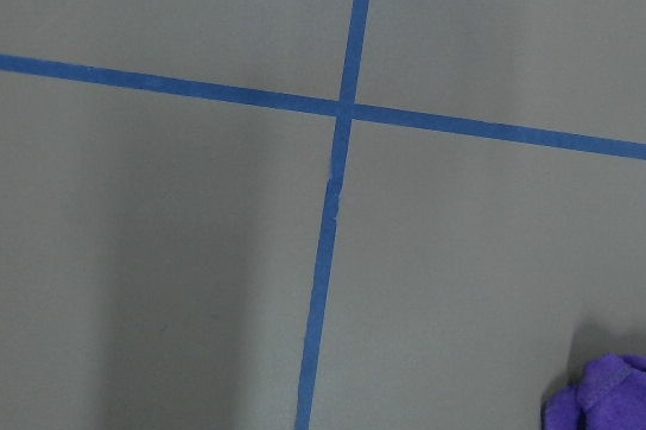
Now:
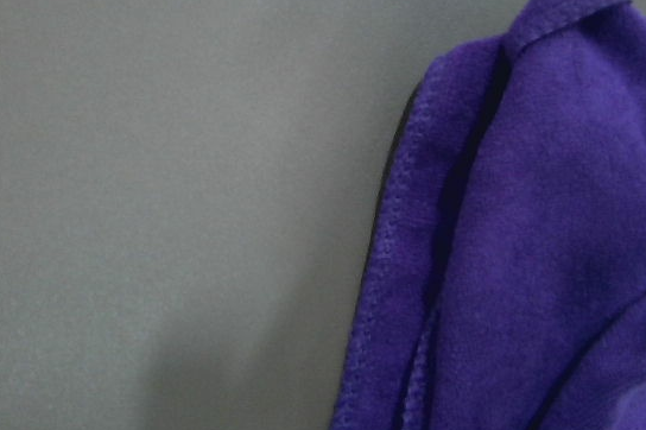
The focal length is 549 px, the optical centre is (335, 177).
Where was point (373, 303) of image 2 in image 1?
out of view
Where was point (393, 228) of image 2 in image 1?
out of view
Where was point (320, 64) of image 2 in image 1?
[493, 417]
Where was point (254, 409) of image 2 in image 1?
out of view
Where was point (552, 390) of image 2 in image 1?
out of view
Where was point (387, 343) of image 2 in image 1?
out of view
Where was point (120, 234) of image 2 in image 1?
out of view
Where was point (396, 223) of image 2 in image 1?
out of view
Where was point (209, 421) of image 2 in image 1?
out of view
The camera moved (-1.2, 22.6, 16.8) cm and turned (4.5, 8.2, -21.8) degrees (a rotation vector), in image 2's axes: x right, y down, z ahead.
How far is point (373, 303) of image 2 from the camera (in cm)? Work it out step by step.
In image 1: out of view, so can't triangulate
Estimated depth ≈ 15.8 cm
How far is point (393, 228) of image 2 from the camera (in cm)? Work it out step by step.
In image 1: out of view, so can't triangulate
Estimated depth ≈ 15.9 cm
